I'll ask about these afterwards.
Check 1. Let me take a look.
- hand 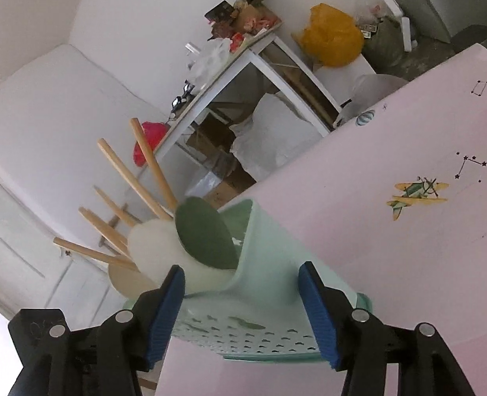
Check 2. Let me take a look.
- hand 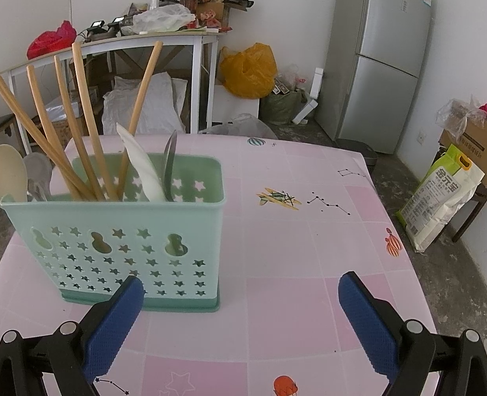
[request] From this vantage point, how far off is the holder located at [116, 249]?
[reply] 158 mm
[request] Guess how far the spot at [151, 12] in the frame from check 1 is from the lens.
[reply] 1642 mm
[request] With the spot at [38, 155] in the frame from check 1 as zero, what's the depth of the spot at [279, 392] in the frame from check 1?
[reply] -1298 mm
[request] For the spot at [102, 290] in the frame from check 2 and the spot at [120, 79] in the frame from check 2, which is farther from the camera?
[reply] the spot at [120, 79] in the frame from check 2
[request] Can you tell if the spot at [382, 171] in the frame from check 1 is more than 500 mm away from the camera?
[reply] no
